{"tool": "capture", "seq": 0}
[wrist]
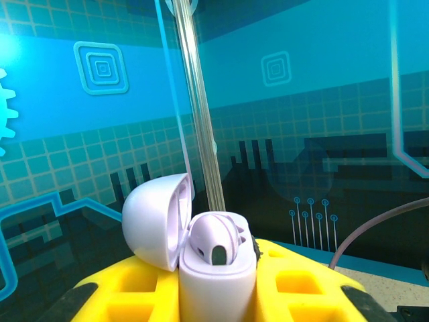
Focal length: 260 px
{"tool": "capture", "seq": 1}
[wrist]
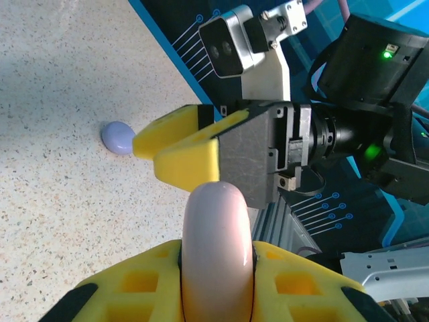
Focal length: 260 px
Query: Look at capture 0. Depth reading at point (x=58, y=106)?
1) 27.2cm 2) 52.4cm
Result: 2)
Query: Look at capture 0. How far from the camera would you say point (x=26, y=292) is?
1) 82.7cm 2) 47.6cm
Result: 2)
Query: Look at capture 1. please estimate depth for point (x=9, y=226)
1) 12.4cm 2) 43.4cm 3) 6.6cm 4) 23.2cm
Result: 4)
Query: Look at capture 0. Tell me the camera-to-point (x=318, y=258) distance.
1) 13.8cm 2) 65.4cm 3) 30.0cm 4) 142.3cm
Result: 2)
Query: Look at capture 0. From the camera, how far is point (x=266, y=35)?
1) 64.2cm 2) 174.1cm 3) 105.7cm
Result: 1)
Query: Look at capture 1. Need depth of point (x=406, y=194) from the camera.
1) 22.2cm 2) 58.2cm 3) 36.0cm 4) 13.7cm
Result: 1)
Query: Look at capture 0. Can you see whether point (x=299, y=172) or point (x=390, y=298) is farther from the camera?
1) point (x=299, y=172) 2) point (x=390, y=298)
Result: 1)
